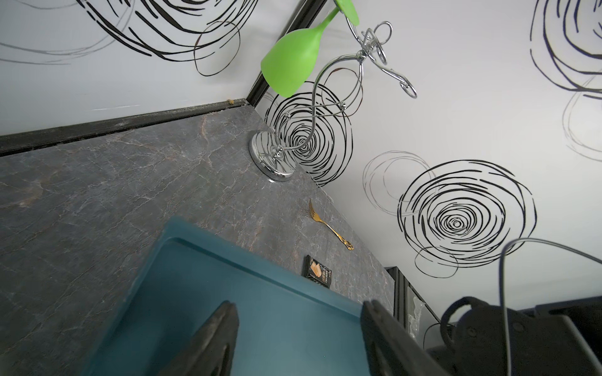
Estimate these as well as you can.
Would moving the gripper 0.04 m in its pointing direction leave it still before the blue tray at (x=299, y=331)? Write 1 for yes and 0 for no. 0
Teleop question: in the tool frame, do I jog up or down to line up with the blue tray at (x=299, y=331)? down
